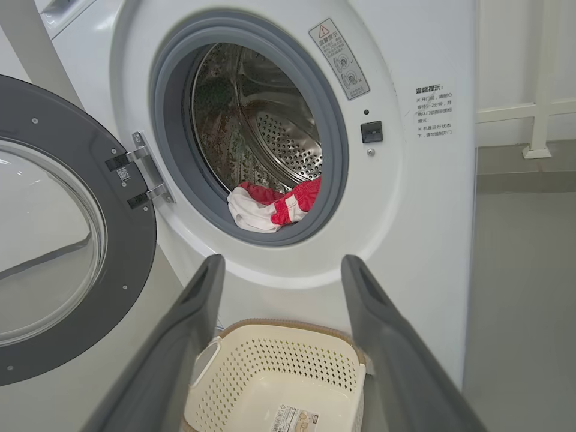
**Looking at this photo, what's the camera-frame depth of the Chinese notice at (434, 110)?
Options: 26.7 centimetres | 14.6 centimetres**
26.7 centimetres

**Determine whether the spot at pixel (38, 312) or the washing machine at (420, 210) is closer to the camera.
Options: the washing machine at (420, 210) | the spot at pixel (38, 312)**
the washing machine at (420, 210)

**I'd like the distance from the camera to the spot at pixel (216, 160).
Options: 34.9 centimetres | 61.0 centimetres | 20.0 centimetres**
61.0 centimetres

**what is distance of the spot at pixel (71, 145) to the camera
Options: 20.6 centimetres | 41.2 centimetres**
41.2 centimetres

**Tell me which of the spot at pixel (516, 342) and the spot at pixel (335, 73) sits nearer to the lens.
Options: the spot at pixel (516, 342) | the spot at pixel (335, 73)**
the spot at pixel (335, 73)

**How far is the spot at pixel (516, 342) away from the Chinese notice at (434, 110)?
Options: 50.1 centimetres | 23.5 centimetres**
50.1 centimetres

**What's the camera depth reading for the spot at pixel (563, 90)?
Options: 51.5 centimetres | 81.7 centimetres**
81.7 centimetres

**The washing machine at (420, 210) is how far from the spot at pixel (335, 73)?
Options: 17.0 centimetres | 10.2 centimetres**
17.0 centimetres

